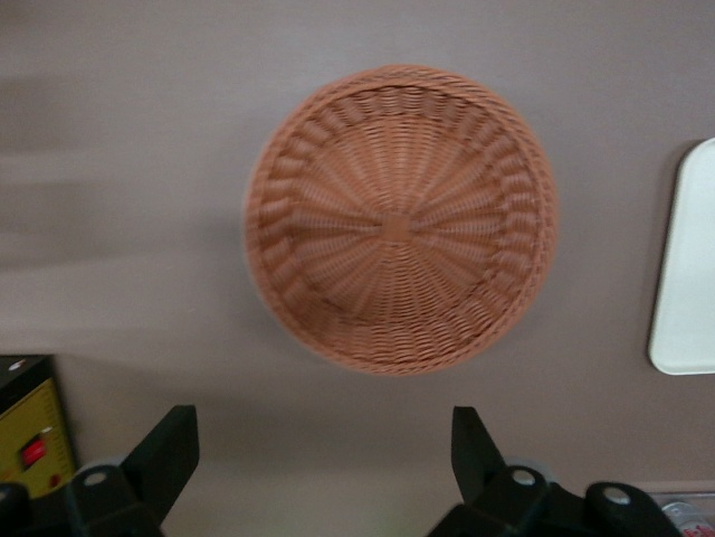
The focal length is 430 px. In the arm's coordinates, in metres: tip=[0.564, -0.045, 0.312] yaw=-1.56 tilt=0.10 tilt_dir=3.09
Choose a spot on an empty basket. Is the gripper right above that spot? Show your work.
Empty basket: at (401, 217)
Where the gripper would land: (348, 247)
Error right in the image: about 0.055 m
Error up in the image: about 0.031 m
Image right, in the arm's axes = (cos(yaw), sin(yaw)) = (cos(-1.56), sin(-1.56)) = (0.011, -1.000)
Image up, in the arm's axes = (-sin(yaw), cos(yaw)) = (1.000, 0.011)
Move = error right * image right + error up * image up = 0.055 * (0.011, -1.000) + 0.031 * (1.000, 0.011) = (0.032, -0.055) m
Target = tip + move = (0.564, -0.045) + (0.032, -0.055) = (0.596, -0.100) m
Length of the move = sqrt(0.032^2 + (-0.055)^2) = 0.064 m
Lined up (within 0.02 m)? 0.064 >= 0.02, so no
